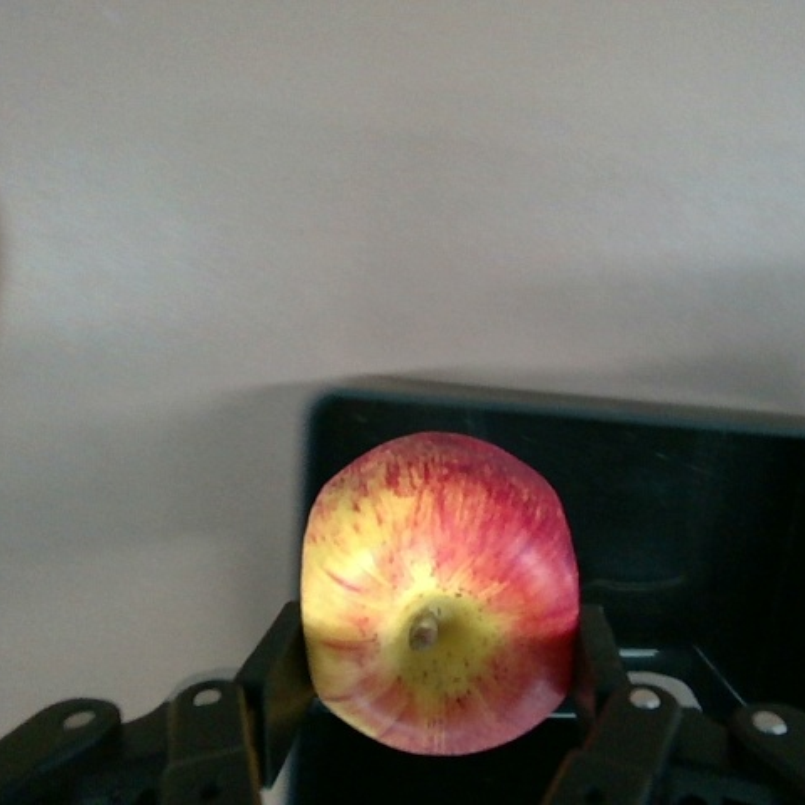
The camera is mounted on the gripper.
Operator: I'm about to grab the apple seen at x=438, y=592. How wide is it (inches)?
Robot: 2.4
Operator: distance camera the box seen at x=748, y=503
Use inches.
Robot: 16.7
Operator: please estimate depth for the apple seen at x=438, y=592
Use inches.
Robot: 5.4
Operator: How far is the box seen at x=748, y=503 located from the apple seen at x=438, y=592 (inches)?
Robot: 13.4
